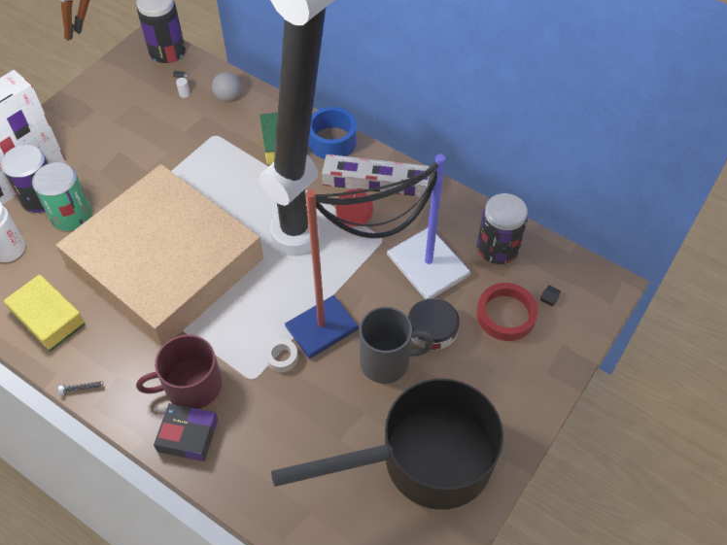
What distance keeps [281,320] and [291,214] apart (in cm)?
17.9

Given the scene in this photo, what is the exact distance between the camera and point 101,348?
54.93 inches

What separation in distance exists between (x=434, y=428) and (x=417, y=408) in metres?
0.041

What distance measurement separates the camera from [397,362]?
130.8 centimetres

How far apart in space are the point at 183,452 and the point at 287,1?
0.674 meters

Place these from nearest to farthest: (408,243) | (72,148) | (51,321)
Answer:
(51,321)
(408,243)
(72,148)

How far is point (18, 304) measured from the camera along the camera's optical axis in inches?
54.92

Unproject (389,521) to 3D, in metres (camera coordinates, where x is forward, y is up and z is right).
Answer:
(1.237, -0.363, 0.038)

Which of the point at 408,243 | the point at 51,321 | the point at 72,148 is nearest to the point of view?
the point at 51,321

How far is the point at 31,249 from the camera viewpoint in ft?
4.938

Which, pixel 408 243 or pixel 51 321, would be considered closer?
pixel 51 321

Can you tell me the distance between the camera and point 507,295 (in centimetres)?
144.8

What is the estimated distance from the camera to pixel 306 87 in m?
1.147

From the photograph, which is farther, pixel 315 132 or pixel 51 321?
pixel 315 132

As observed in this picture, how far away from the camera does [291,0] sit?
0.994 m

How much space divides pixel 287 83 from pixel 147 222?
44.4 centimetres

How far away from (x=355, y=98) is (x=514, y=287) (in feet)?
2.455

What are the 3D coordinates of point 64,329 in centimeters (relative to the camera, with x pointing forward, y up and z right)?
(138.5, -9.3, -48.7)

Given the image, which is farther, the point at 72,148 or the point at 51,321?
the point at 72,148

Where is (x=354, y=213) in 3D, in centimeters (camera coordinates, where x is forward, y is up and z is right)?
(148.3, 10.4, -1.6)

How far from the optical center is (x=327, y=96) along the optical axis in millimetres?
2038

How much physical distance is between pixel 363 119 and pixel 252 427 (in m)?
0.941

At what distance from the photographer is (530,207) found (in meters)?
1.880
